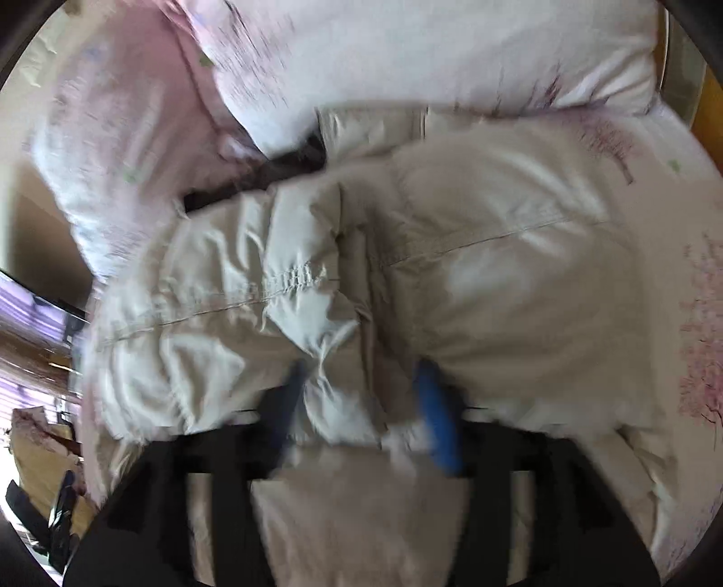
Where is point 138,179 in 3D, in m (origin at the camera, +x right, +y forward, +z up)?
(-0.254, 0.224, 0.138)

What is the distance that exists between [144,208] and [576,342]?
398 mm

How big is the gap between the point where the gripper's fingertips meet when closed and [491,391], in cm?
6.0

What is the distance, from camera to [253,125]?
21.4cm

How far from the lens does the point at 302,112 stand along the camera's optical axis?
18.8cm

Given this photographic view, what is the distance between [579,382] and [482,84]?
0.662ft

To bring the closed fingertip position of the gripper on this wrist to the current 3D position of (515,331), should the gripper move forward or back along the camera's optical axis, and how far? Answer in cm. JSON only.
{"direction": "back", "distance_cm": 2.9}

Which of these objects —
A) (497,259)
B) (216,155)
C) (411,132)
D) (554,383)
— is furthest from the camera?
(216,155)

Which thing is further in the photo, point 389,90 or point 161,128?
point 161,128

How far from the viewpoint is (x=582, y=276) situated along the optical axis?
0.091 m

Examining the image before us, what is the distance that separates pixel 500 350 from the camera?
0.101 meters

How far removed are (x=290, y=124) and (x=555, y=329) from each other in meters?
0.239

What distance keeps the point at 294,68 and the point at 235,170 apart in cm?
14.1

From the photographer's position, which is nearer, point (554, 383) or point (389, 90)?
point (554, 383)

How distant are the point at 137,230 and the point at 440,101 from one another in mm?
360

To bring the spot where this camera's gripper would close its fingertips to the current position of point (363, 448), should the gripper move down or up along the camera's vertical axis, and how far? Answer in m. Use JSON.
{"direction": "down", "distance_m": 0.027}

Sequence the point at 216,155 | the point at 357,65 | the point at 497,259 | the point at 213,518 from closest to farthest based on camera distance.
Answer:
1. the point at 213,518
2. the point at 497,259
3. the point at 357,65
4. the point at 216,155

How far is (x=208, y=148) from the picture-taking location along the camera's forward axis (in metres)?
0.244

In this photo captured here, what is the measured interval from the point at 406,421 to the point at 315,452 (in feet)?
0.141

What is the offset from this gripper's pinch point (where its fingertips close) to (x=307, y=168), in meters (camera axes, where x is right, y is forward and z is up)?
(-0.045, 0.088, 0.148)

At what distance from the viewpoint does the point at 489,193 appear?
0.121m

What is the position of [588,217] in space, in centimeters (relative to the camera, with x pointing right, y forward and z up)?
(11.2, 9.8, 4.0)

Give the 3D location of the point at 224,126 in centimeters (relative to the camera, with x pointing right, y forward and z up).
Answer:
(-14.7, 23.7, 18.9)

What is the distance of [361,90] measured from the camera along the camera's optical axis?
16.6cm

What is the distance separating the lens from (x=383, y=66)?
0.146 metres

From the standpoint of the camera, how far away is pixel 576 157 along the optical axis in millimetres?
105

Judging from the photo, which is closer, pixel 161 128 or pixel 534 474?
pixel 534 474
